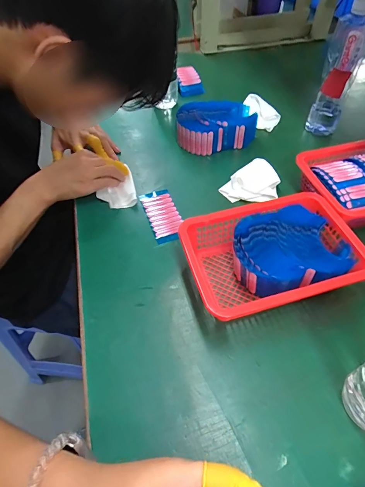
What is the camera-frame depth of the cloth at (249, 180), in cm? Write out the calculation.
Edges: (218, 189), (276, 188)
Real size parallel to the image plane ≈ 10.3 cm
Size in pixels = sqrt((276 - 218)^2 + (189 - 188)^2) = 58 px
Focal length ≈ 310 px
Depth = focal length * real size / size in pixels = 310 * 10.3 / 58 = 55.1 cm
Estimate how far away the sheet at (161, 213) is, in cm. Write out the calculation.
Edges: (153, 191), (172, 240)
Real size parallel to the image plane ≈ 8.9 cm
Size in pixels = sqrt((172 - 153)^2 + (240 - 191)^2) = 53 px
Depth = focal length * real size / size in pixels = 310 * 8.9 / 53 = 52.1 cm
